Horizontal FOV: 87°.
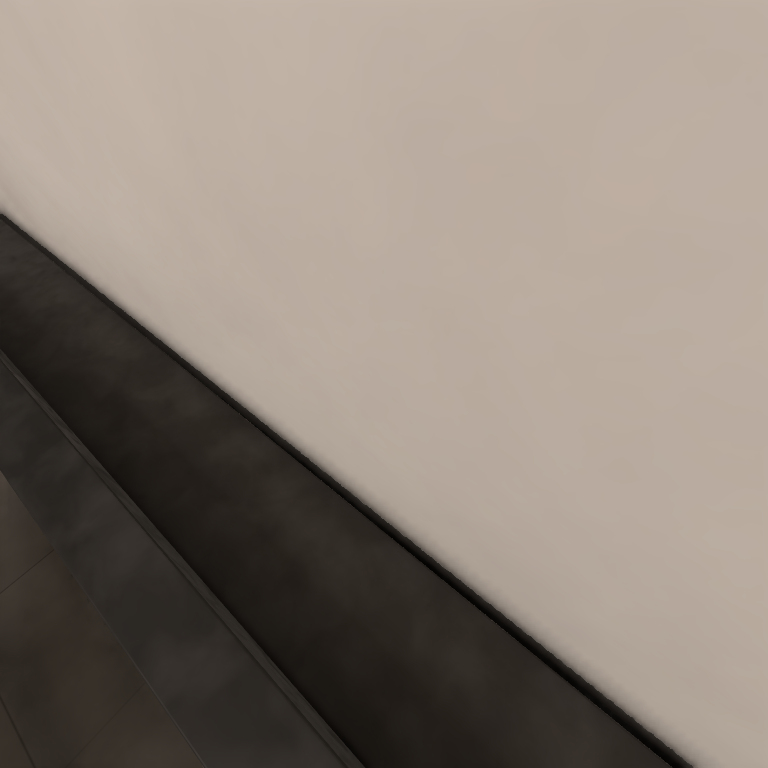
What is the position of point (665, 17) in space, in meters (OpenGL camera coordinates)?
(0.042, 0.054, -0.060)

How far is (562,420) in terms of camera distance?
130 mm

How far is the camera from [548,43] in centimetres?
7.1

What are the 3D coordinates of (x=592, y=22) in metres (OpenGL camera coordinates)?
(0.034, 0.058, -0.065)

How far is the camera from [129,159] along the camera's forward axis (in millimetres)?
216

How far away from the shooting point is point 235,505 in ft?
1.18

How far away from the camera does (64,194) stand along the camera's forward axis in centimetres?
34.9

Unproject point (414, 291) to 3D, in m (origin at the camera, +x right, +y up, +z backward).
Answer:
(0.010, 0.031, -0.136)

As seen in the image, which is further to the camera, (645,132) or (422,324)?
(422,324)

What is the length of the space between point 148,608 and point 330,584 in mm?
124

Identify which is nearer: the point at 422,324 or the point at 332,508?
the point at 422,324

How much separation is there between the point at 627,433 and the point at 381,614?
0.843 ft

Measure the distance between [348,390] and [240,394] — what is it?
220mm

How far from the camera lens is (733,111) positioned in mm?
62

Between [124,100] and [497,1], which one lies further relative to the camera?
[124,100]

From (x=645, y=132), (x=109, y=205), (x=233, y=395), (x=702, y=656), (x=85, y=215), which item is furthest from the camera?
(x=233, y=395)

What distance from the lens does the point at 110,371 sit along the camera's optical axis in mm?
462

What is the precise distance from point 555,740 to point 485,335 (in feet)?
0.94

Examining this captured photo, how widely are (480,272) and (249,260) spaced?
0.13 meters

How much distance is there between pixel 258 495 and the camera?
365mm

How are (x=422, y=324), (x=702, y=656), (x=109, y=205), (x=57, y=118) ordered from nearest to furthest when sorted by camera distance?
(x=422, y=324), (x=702, y=656), (x=57, y=118), (x=109, y=205)

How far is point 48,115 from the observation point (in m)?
0.25

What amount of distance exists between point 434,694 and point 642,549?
20.7cm
